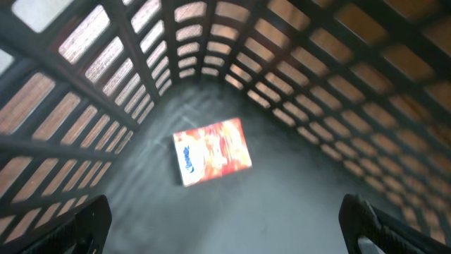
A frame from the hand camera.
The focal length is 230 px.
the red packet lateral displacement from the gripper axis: left by 0.5 inches
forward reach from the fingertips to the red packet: 5.1 inches
